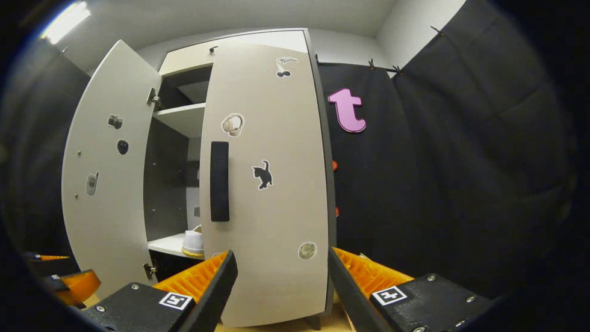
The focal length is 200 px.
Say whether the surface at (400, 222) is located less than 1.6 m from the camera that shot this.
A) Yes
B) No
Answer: A)
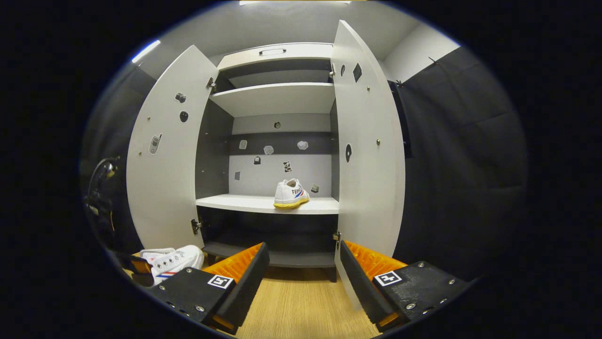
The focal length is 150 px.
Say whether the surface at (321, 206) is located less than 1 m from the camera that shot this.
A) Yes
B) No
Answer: A)
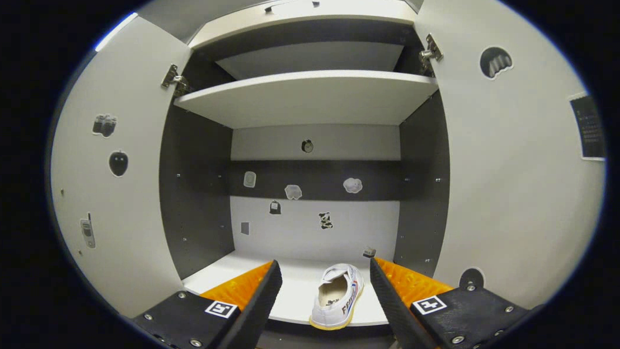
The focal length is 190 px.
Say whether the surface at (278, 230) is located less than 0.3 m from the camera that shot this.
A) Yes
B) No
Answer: B)
